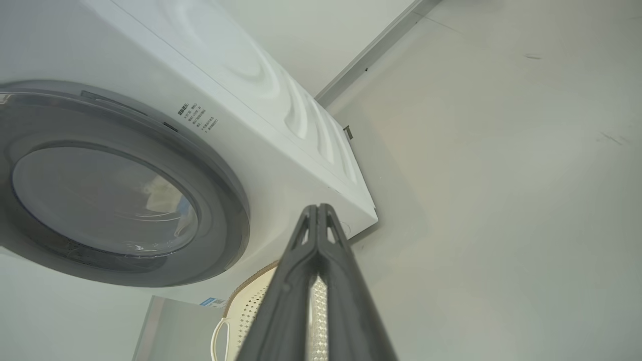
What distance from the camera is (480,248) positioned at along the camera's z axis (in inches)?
17.49

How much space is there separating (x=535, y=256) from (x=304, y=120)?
1.696 feet

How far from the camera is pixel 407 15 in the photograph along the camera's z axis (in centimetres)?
88.3

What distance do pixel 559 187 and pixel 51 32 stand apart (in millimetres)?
734

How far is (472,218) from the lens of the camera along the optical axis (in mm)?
479

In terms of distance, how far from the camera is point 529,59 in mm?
548

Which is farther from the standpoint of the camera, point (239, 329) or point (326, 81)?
point (326, 81)

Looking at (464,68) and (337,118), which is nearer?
(464,68)

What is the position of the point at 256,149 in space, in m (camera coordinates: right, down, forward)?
(-0.101, -0.079, 0.394)

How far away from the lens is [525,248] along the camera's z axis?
39.8 cm

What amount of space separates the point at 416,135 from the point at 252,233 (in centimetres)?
50.3

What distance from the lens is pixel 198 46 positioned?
1.266ft

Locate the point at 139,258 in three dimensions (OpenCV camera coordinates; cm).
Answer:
(-40.6, 13.5, 54.9)

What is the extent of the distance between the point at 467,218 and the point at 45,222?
82.8cm

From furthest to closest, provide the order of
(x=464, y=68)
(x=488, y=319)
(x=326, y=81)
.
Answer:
(x=326, y=81) > (x=464, y=68) > (x=488, y=319)

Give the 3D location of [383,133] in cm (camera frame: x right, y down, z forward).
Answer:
(20.1, -20.9, 77.7)

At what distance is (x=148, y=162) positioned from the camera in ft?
1.202

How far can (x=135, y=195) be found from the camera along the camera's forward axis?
1.762 feet

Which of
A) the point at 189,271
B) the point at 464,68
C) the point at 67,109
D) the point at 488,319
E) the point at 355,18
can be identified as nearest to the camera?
the point at 67,109

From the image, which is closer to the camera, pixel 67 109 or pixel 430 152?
pixel 67 109

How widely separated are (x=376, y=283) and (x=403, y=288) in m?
0.065

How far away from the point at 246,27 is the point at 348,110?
451mm

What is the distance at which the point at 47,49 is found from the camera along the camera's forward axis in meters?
0.261
